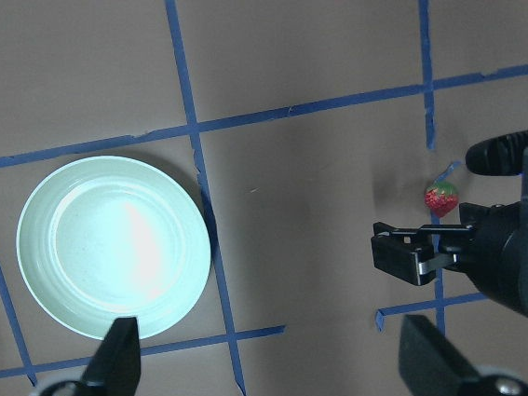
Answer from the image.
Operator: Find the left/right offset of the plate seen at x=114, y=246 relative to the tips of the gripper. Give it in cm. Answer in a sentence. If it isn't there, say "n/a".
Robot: That's 14.9 cm left.
